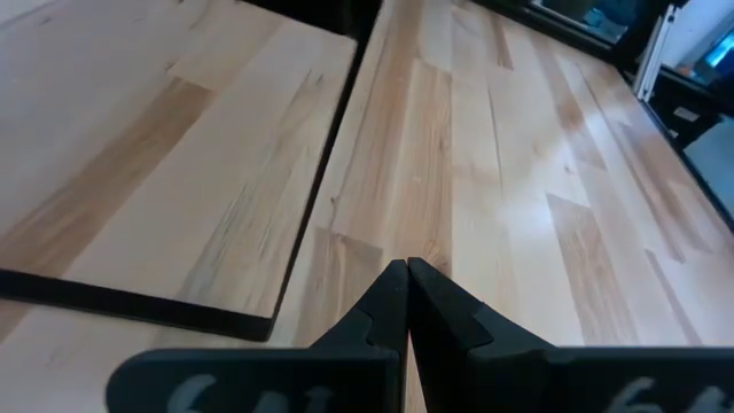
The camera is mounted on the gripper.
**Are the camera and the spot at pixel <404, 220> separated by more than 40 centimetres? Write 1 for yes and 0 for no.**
0

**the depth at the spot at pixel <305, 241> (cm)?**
20.0 centimetres

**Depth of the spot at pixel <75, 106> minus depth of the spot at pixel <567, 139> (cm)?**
-19.8 centimetres

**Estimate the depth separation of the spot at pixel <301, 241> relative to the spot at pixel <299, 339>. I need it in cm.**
3.4 centimetres

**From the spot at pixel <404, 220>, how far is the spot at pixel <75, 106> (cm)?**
20.0 centimetres

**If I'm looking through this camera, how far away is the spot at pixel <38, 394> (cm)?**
12.3 centimetres

